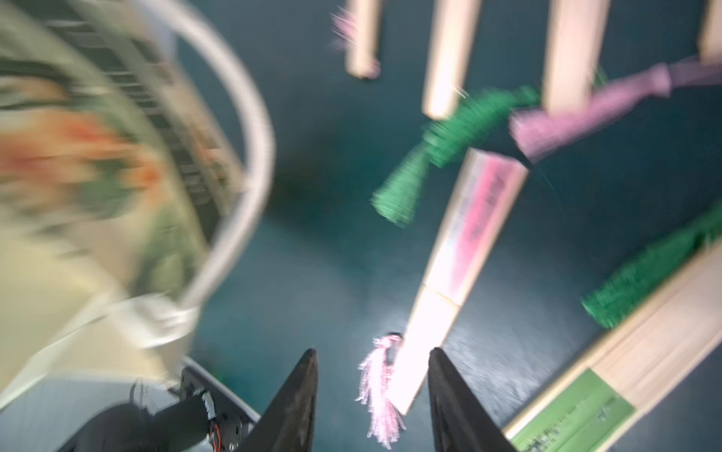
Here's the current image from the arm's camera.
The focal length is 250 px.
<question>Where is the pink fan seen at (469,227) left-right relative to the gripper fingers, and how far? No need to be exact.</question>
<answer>It comes to 9 cm to the right.</answer>
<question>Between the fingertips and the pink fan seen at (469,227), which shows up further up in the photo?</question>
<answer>In the photo, the pink fan seen at (469,227) appears further up.</answer>
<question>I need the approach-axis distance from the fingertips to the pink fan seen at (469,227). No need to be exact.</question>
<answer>It's 12 cm.</answer>
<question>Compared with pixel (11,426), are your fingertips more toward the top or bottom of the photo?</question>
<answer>The fingertips are nearer the top of the photo than pixel (11,426).</answer>
